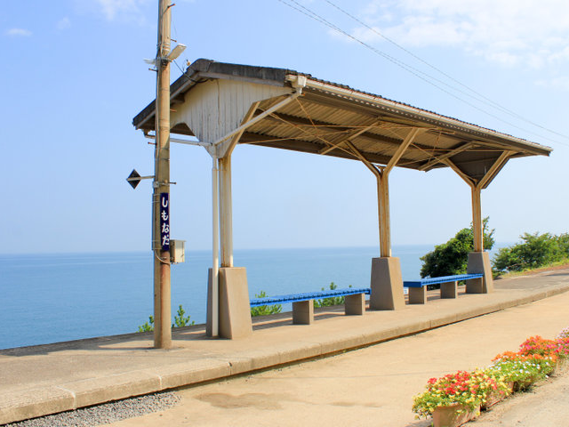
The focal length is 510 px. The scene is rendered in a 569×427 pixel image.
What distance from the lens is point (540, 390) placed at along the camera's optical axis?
521cm

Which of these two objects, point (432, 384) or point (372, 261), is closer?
point (432, 384)

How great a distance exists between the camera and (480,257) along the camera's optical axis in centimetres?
1518

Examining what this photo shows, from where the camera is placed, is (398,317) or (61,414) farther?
(398,317)

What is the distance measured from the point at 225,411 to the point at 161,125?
174 inches

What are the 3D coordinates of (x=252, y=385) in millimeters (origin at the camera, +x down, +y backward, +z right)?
(2117, -6251, -399)

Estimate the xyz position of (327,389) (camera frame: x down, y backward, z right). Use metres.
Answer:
(2.09, -6.02, 0.51)

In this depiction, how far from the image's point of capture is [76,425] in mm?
4748

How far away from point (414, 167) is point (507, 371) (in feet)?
36.1

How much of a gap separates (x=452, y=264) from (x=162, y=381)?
19924mm

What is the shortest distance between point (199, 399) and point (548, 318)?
8594mm

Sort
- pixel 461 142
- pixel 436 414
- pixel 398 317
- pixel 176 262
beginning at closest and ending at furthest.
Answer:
pixel 436 414
pixel 176 262
pixel 398 317
pixel 461 142

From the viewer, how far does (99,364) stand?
253 inches

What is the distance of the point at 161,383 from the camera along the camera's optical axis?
5.61 m

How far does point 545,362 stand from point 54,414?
201 inches

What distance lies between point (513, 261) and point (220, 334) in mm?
28566

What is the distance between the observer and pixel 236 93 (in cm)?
848

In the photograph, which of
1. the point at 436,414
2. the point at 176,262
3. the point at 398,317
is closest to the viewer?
the point at 436,414

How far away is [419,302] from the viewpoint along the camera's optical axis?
13.0 metres

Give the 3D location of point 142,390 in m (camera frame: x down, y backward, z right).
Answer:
(1.89, -5.46, -1.52)

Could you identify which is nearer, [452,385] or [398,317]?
[452,385]

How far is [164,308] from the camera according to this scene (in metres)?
7.46

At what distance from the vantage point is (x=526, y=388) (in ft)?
17.2
